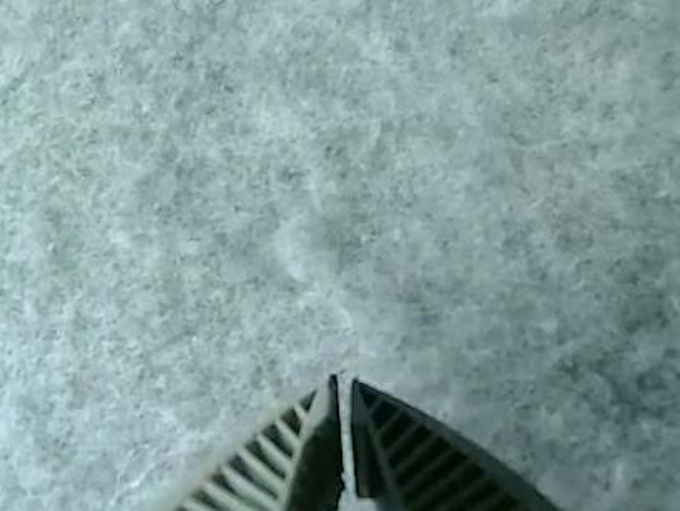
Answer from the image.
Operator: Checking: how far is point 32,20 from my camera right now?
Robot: 209 mm.
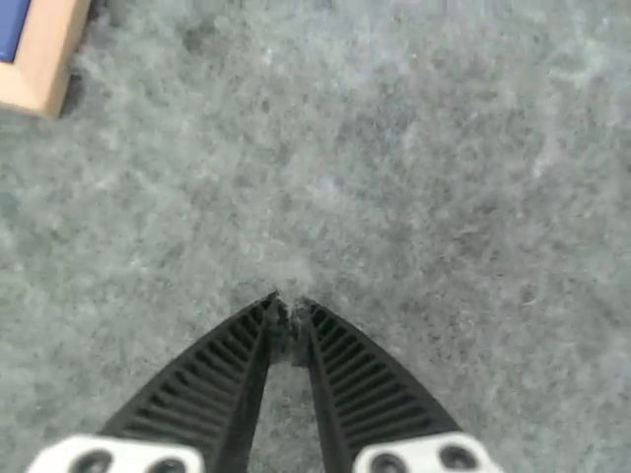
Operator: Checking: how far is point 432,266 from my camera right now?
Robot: 144 mm.
